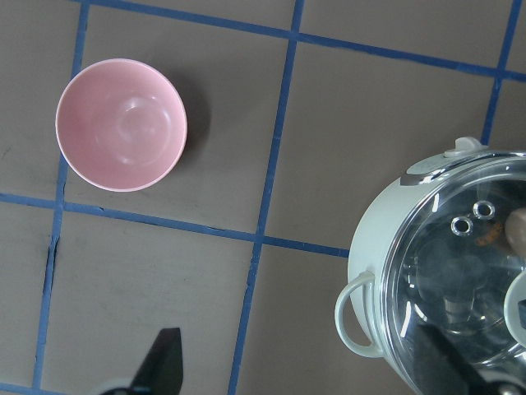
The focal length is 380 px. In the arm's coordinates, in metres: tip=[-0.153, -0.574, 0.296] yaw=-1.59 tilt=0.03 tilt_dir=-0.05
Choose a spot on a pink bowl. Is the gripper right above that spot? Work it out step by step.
Pink bowl: pixel (122, 123)
Spot straight below the gripper: (275, 229)
Gap right in the picture ≈ -0.174 m
Gap up in the picture ≈ 0.125 m
Picture right, in the arm's axes = (cos(yaw), sin(yaw)) = (cos(-1.59), sin(-1.59)) = (-0.019, -1.000)
Picture up, in the arm's axes = (-sin(yaw), cos(yaw)) = (1.000, -0.019)
Move = gap right × picture right + gap up × picture up = -0.174 × (-0.019, -1.000) + 0.125 × (1.000, -0.019) = (0.128, 0.172) m
Goal = tip + move = (-0.153, -0.574) + (0.128, 0.172) = (-0.025, -0.402) m
Length of the move = √(0.128² + 0.172²) = 0.214 m
Lined up (within 0.02 m)? 0.214 ≥ 0.02, so no
